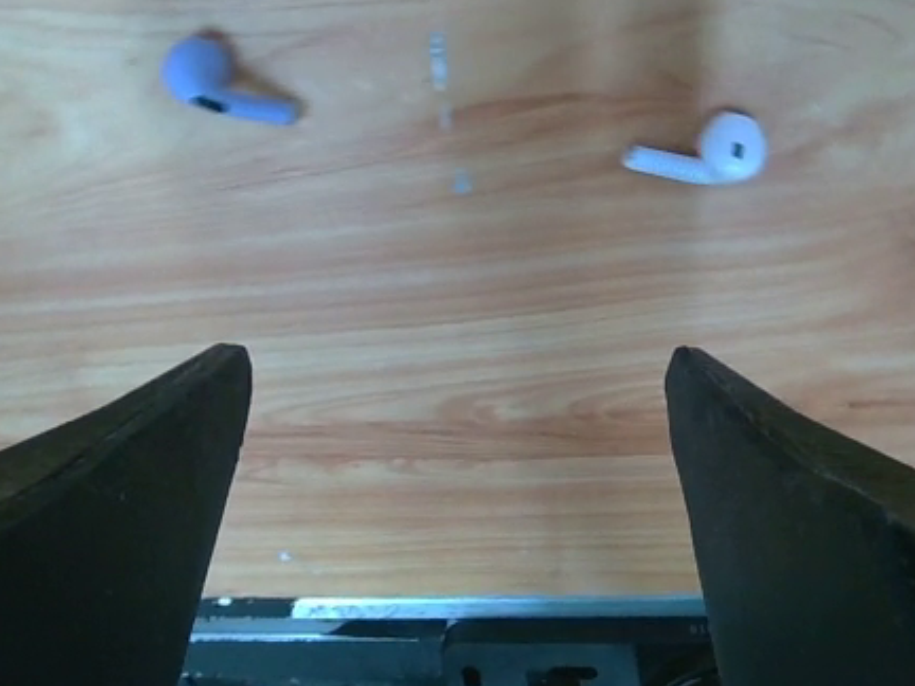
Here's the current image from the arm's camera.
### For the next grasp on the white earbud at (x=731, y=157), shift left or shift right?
right

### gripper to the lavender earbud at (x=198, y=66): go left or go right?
left

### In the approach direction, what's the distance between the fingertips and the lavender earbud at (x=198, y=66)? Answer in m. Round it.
0.08

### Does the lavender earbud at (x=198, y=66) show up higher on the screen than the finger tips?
yes

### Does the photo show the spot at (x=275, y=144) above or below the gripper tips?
above

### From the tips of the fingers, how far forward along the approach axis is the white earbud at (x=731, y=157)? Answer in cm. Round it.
7

